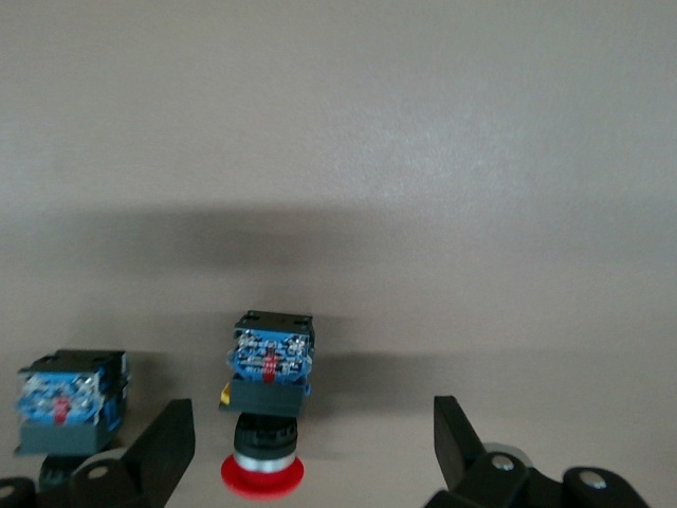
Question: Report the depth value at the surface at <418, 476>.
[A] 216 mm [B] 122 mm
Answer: A

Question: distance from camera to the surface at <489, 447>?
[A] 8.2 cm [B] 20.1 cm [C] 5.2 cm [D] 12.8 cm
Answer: B

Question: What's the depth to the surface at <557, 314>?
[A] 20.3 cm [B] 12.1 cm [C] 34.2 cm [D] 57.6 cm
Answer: A

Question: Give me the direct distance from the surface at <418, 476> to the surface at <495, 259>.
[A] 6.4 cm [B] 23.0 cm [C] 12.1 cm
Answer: C

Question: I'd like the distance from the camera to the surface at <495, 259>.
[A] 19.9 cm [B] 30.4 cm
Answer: A

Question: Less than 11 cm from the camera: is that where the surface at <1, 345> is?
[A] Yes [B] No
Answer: B

